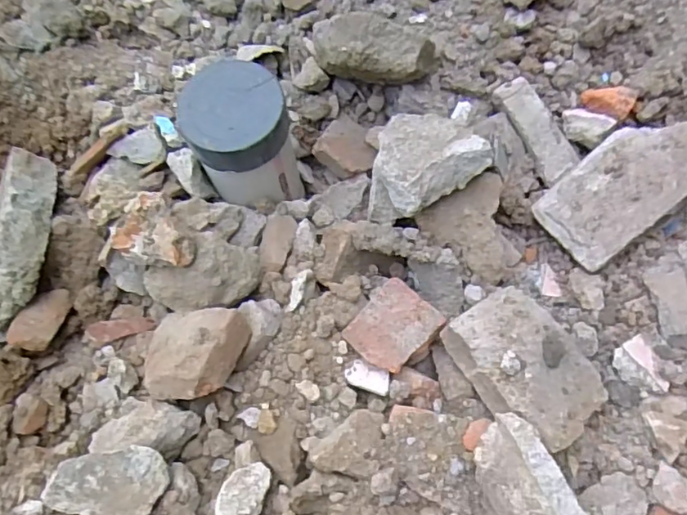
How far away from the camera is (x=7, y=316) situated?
59.4cm

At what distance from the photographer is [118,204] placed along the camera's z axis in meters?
0.623

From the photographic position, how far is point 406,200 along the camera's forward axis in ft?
1.939

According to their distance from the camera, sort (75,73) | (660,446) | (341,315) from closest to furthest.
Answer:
(660,446), (341,315), (75,73)

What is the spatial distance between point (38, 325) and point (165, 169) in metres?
0.237

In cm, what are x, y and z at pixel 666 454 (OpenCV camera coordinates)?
(32.3, 19.7, 57.1)

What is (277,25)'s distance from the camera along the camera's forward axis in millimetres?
832

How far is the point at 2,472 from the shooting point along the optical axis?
573 mm

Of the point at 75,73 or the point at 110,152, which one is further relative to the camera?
the point at 75,73

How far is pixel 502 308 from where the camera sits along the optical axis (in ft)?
2.062

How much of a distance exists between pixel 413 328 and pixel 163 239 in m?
0.292

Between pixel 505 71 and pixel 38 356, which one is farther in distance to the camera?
pixel 505 71

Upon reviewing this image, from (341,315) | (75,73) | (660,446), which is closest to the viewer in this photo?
(660,446)

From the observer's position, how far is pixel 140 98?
29.52 inches

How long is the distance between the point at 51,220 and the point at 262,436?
0.337 metres

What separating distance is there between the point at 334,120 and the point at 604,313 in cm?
41.5

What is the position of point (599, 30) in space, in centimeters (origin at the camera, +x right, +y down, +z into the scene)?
(30.5, -27.0, 68.1)

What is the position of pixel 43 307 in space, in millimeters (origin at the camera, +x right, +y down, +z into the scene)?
(-323, 54, 613)

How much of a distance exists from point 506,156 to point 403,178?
0.188 m

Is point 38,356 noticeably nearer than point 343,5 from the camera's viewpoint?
Yes

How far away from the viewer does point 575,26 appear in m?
0.723

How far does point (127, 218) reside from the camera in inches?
23.73

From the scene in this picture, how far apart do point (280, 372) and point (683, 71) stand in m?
0.607
